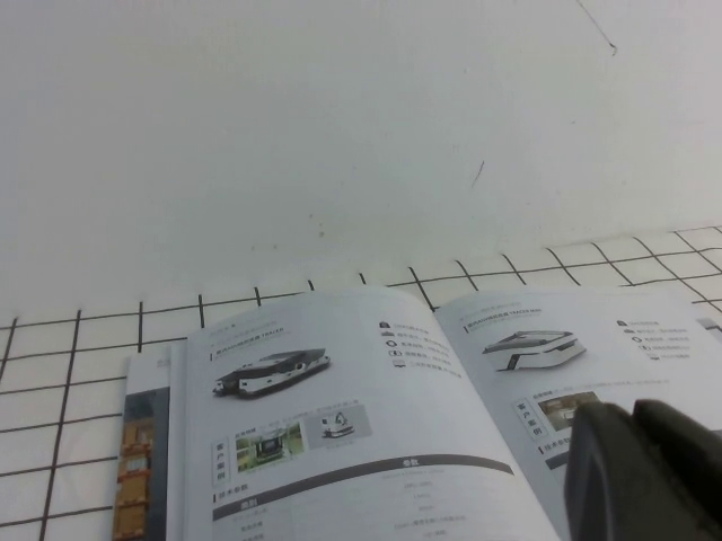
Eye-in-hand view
further back: the point at (x=107, y=407) or the point at (x=644, y=143):
The point at (x=644, y=143)
depth of the point at (x=549, y=415):
46.4 centimetres
nearer the camera, the point at (x=293, y=90) or the point at (x=573, y=256):
The point at (x=293, y=90)
camera depth of the point at (x=442, y=144):
61.5 centimetres
the point at (x=627, y=499) camera depth:
8.1 centimetres
